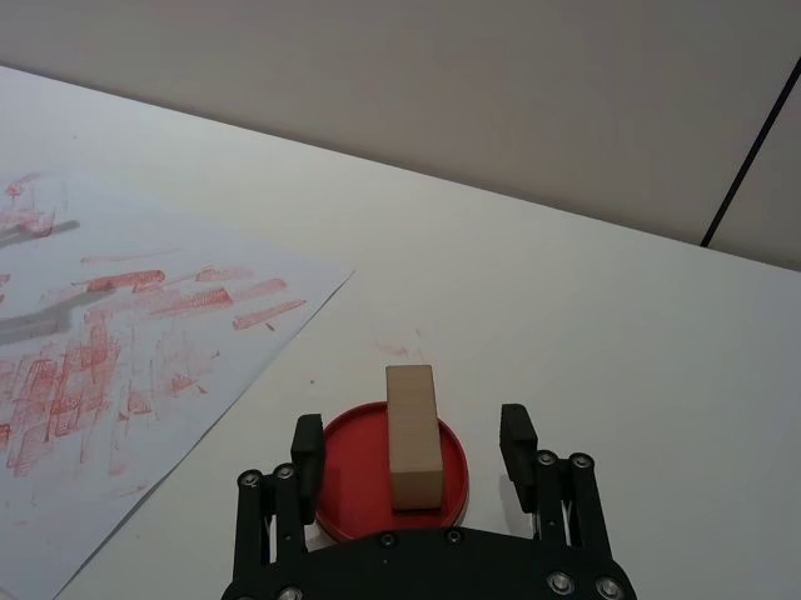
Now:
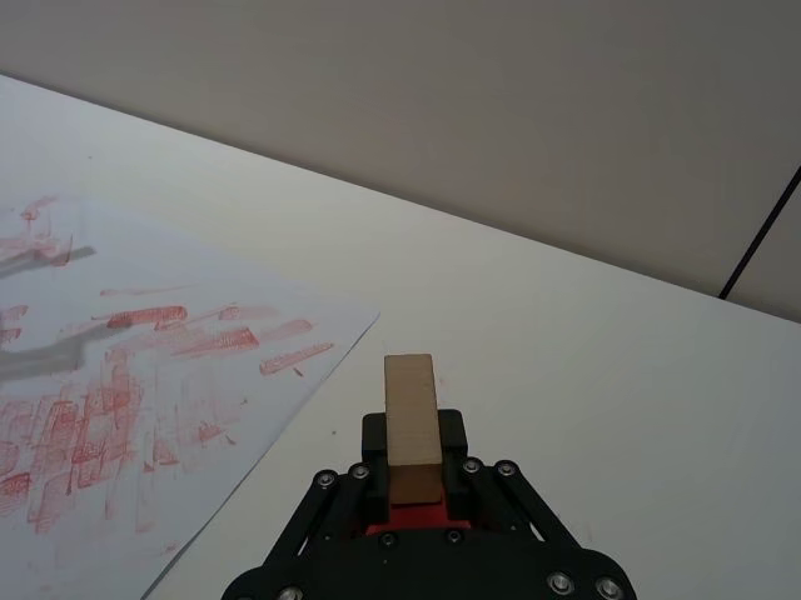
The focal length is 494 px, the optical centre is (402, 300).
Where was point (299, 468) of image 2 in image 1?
[270, 414]
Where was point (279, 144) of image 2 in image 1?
[261, 115]
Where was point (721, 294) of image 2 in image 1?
[703, 242]
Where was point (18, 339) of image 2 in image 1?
[1, 304]
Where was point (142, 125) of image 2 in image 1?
[126, 104]
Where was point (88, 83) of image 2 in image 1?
[73, 64]
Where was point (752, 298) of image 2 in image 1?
[733, 243]
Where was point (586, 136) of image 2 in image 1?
[560, 88]
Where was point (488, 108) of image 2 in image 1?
[461, 64]
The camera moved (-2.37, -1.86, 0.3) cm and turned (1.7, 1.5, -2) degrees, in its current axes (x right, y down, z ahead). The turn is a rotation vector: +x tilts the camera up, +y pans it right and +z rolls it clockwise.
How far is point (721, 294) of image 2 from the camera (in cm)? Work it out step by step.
Same point in image 1: (703, 242)
Lens distortion: small
With the camera's turn undone = (703, 242) rotated by (-1.7, -1.5, 2) degrees = (686, 268)
Shift in x = 686 - 721 = -35 px
Pixels from centre = 686 - 402 = 284 px
Depth = (focal length × move right - pixels from centre × move ahead) / shift = (494 × (-2.37) - 284 × 0.3) / (-35) = (-1170.78 - 85.2) / (-35) = -1255.98 / (-35) = 35.9 cm
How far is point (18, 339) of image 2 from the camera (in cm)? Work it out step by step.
Same point in image 1: (1, 304)
Lens distortion: small
With the camera's turn undone = (1, 304) rotated by (-1.7, -1.5, 2) degrees = (-21, 304)
Shift in x = -21 - 18 = -39 px
Pixels from centre = -21 - 402 = -423 px
Depth = (focal length × move right - pixels from centre × move ahead) / shift = (494 × (-2.37) - (-423) × 0.3) / (-39) = (-1170.78 - (-126.9)) / (-39) = -1043.88 / (-39) = 26.8 cm
